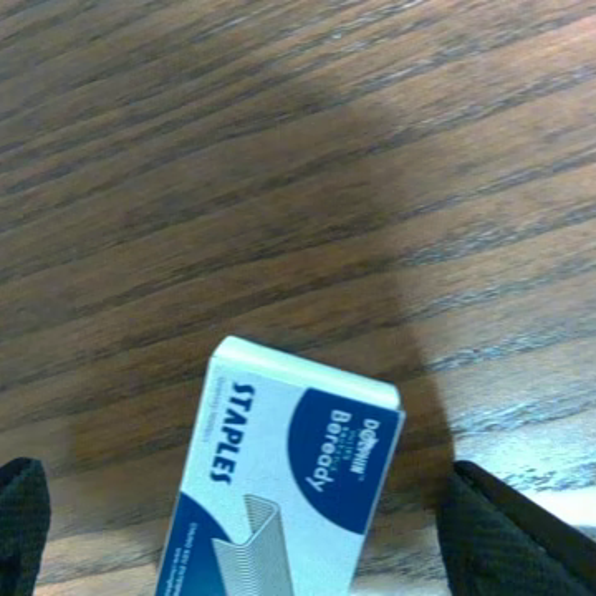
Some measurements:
(1) Tell me the distance between the camera and the small blue-white carton seen at (298, 421).
Solution: 0.083 m
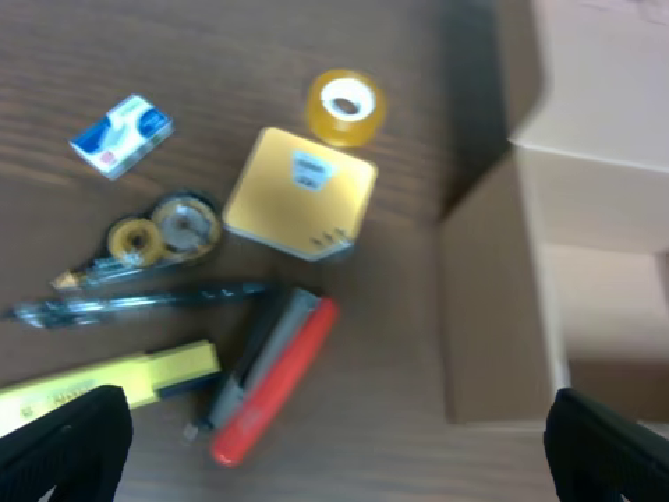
(2) Tell me the distance between the camera and the yellow marker seen at (144, 374).
Solution: 0.233 m
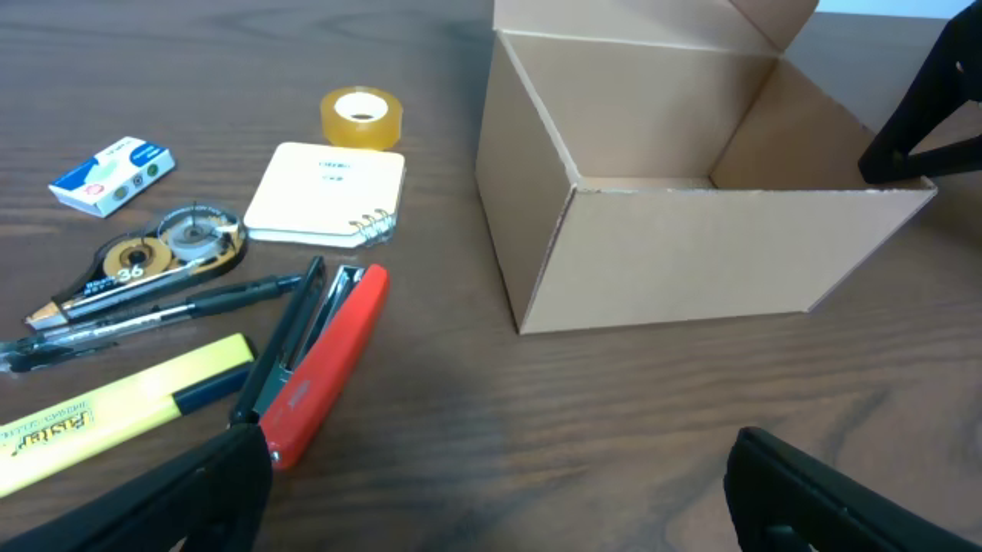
(3) Tell me the distance between the camera and the yellow marker seen at (56, 437).
Solution: 0.185 m
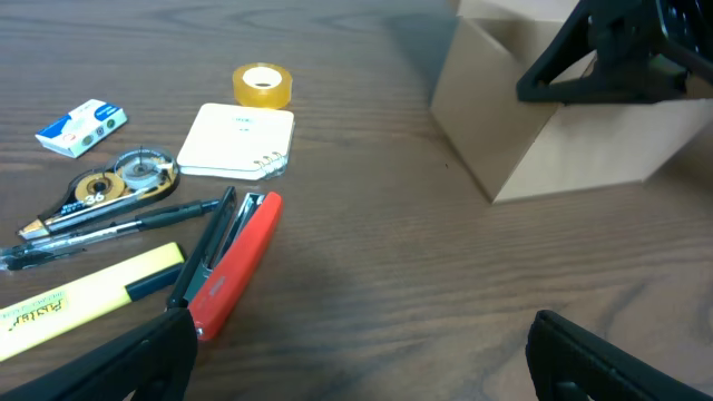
(4) Tell me the distance between the camera and the yellow marker seen at (72, 304).
Solution: 0.191 m
